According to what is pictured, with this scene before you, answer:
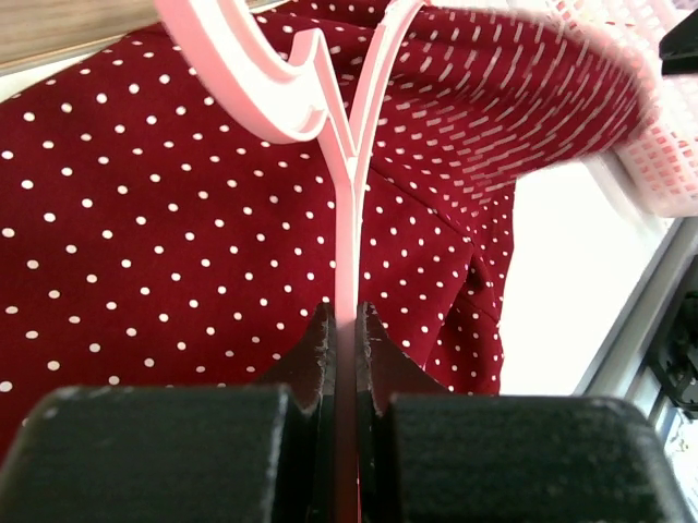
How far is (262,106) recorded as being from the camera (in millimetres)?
74

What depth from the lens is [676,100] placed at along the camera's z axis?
1.321 ft

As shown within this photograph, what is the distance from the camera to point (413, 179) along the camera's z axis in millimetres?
254

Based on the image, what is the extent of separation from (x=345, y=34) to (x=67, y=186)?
0.522ft

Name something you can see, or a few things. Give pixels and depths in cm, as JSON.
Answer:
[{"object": "skirt", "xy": [142, 229], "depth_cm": 17.9}]

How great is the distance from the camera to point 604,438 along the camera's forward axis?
0.105 feet

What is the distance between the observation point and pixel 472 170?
27.4 cm

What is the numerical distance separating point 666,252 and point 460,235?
1.060 feet

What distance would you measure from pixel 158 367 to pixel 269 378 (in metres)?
0.11

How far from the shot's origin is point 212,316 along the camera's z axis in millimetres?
183

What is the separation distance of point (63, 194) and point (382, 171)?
0.16 m

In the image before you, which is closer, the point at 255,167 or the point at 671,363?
the point at 255,167

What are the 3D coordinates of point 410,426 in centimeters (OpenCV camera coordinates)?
(0.5, 1.3, 3.3)

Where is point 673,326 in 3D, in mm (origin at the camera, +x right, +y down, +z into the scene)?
(292, 61, 380)

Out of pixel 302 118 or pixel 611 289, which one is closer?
pixel 302 118

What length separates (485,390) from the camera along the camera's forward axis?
0.23m

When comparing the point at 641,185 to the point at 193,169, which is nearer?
the point at 193,169

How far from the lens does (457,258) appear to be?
251 mm
